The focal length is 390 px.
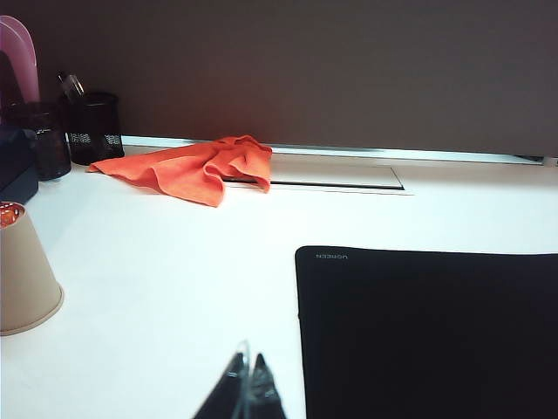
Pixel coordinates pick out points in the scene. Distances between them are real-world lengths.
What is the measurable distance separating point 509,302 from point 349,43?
1.441 feet

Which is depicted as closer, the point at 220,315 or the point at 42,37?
the point at 220,315

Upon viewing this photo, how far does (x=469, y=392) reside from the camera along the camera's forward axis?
0.30 metres

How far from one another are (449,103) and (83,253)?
604mm

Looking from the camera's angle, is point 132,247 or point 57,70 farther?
point 57,70

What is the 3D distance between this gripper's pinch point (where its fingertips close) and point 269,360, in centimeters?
24.3

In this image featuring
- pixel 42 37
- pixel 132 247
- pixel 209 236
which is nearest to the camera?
pixel 132 247

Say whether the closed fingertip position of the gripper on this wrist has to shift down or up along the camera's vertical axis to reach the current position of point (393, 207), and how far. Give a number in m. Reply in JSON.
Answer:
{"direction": "up", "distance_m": 0.042}

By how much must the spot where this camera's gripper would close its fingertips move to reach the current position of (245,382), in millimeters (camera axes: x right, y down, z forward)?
(-22, 93, 208)

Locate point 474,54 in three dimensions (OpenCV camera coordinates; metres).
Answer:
(0.302, -0.250, 0.638)

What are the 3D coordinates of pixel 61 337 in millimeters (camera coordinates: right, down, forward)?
(-187, 105, 330)

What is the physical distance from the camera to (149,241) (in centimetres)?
45.9

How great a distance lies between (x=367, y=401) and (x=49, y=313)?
278 mm

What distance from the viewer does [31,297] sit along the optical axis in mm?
329

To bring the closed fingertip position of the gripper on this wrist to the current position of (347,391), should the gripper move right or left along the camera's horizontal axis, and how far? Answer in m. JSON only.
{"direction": "right", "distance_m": 0.055}

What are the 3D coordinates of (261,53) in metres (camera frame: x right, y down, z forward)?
(-0.040, -0.249, 0.631)

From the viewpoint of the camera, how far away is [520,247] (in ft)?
1.62

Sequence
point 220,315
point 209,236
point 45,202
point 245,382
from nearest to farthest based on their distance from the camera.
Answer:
point 245,382
point 220,315
point 209,236
point 45,202

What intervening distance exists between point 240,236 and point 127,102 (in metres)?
0.36

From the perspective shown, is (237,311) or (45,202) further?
(45,202)

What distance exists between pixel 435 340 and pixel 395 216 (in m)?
0.23

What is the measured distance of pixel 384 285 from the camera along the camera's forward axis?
0.41 meters

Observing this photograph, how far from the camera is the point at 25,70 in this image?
554 millimetres

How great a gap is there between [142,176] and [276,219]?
21.1 cm

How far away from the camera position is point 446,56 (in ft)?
2.10

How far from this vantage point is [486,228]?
533 millimetres

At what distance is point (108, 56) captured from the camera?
2.066 feet
